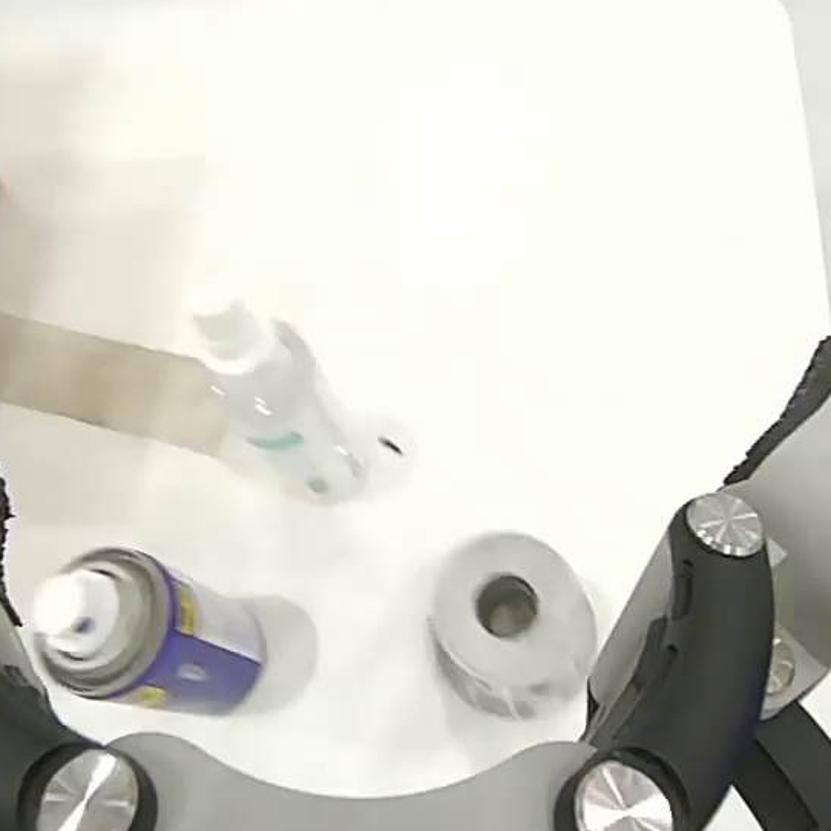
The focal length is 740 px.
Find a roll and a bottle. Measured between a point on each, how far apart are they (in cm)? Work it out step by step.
Roll: pixel (511, 621), depth ≈ 22.6 cm
Bottle: pixel (259, 364), depth ≈ 22.8 cm
Offset in the image plane ≈ 11.0 cm
Depth offset = 22.8 - 22.6 = 0.2 cm
Distance = sqrt(offset in the image plane^2 + depth offset^2) = sqrt(11.0^2 + 0.2^2) = 11.0 cm
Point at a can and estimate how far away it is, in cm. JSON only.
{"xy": [123, 627], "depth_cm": 20.7}
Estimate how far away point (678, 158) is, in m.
0.371
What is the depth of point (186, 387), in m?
0.363
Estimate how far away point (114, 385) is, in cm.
37.4
